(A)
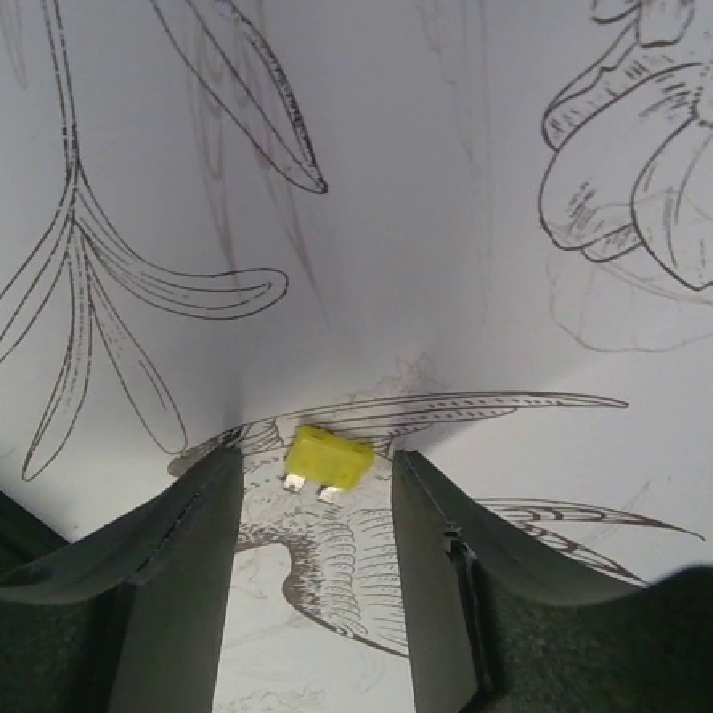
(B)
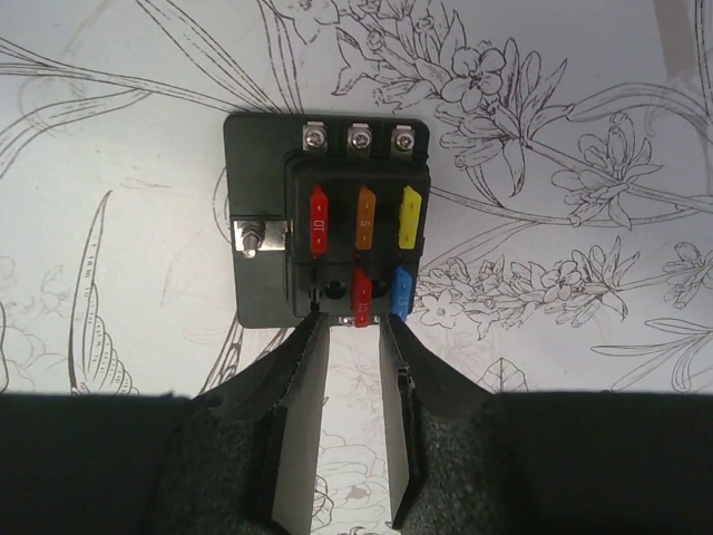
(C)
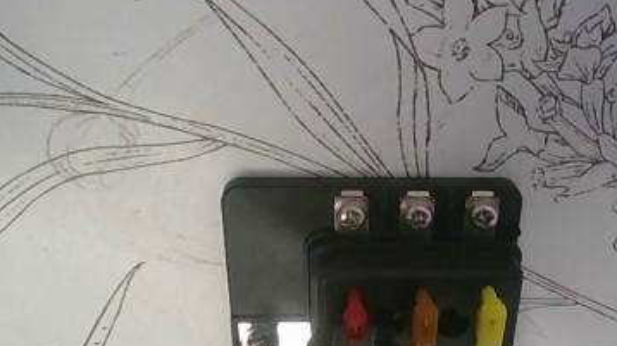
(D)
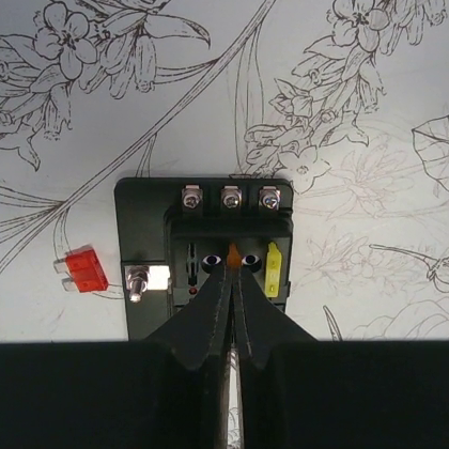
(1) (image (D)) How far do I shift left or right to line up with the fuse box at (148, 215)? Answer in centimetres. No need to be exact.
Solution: 3 centimeters to the left, roughly.
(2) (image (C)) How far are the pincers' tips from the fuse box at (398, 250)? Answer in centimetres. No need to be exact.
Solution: 3 centimeters, roughly.
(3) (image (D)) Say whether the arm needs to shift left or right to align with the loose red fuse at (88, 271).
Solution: Left.
